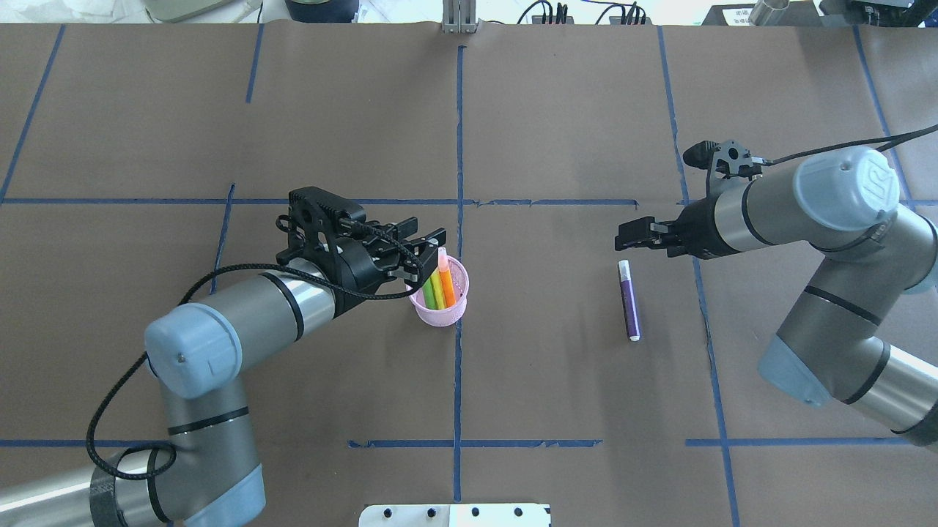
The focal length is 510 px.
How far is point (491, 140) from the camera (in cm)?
94.3
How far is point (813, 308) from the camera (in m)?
0.528
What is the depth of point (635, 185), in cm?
91.4
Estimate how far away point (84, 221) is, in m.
0.878
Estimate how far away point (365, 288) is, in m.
0.537
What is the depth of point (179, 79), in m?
0.984
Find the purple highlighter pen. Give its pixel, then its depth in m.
(627, 292), 0.833 m
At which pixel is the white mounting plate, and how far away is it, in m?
(373, 514), 0.710 m
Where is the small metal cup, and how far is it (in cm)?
(764, 12), 107.6 cm
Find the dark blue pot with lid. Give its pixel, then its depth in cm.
(301, 10), 110.9 cm
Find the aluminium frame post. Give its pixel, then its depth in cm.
(458, 16), 99.5 cm
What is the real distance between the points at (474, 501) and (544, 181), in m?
0.534
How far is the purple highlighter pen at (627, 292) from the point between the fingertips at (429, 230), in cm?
36.5
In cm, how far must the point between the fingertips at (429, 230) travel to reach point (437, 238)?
3.6
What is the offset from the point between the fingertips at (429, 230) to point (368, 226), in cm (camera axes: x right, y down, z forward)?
-7.2, -0.3, -2.6
